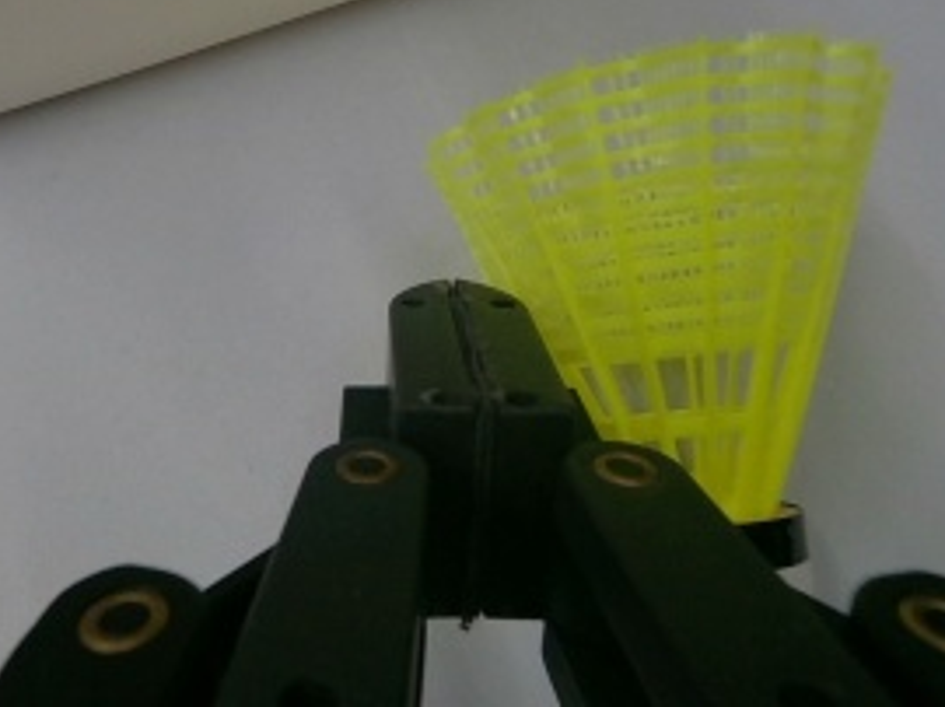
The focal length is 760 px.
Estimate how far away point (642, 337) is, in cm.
9.6
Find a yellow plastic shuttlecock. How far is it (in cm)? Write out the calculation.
Pixel: (649, 183)
Edges: (442, 191), (835, 290)
Size in the image = √((835 - 442)² + (290 - 191)²) = 405 px
Real size ≈ 5.7 cm
Depth = focal length · real size / size in the image = 760 · 5.7 / 405 = 10.7 cm
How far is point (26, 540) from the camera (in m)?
0.132
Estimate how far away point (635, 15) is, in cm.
16.3
